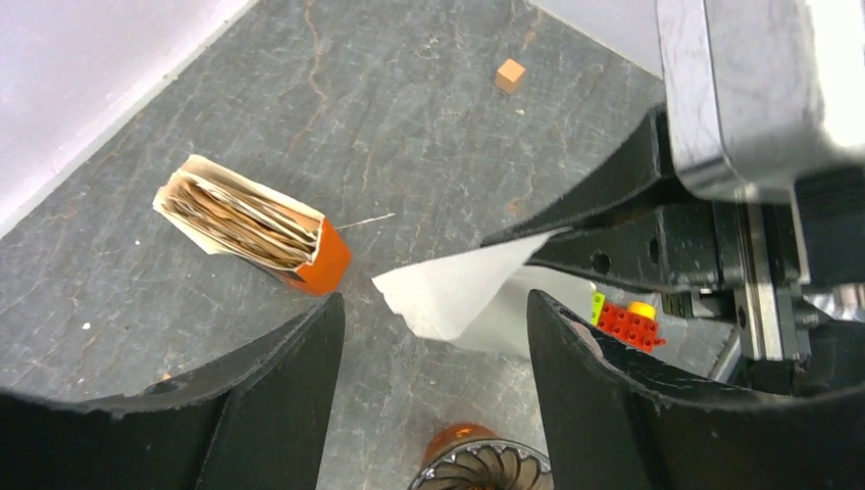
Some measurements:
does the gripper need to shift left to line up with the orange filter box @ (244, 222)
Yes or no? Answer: yes
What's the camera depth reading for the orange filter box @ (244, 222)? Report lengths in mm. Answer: 371
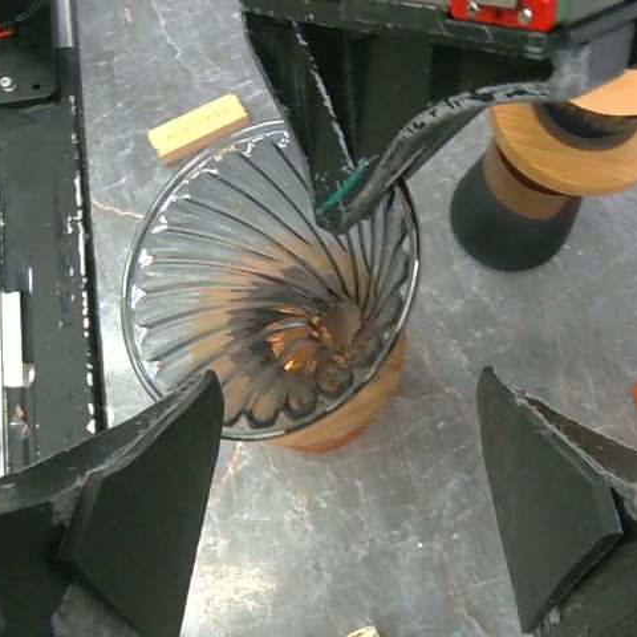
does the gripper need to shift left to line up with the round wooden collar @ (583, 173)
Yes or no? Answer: no
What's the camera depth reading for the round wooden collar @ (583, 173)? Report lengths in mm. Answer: 287
